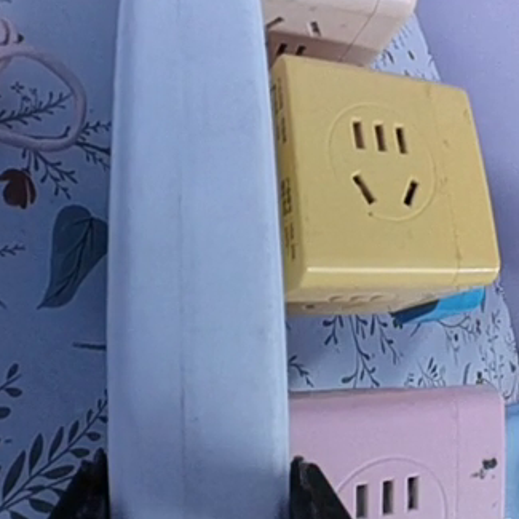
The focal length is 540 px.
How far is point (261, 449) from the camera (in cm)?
8.1
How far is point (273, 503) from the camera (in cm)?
7.9
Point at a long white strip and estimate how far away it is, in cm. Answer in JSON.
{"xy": [198, 452], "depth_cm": 7.9}
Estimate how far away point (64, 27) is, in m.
0.170
